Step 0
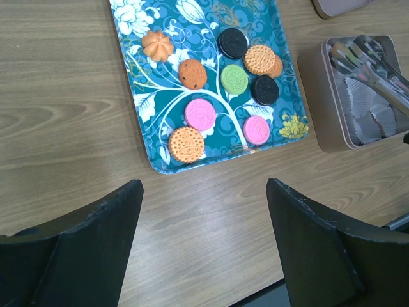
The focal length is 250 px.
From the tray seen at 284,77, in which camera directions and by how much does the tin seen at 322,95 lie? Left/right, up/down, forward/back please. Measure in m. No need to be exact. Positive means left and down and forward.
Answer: (-0.06, 0.03, -0.01)
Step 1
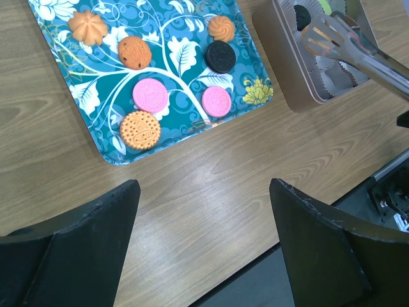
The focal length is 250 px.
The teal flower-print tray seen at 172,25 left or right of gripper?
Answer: left
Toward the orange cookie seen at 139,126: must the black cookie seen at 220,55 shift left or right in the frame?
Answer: left
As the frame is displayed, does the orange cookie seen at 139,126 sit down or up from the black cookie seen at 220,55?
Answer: down
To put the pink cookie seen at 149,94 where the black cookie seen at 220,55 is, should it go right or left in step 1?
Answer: right
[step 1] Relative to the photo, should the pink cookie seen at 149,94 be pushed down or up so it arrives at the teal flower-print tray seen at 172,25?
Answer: up
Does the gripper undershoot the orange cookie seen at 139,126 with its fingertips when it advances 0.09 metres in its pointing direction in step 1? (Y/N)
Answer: Y
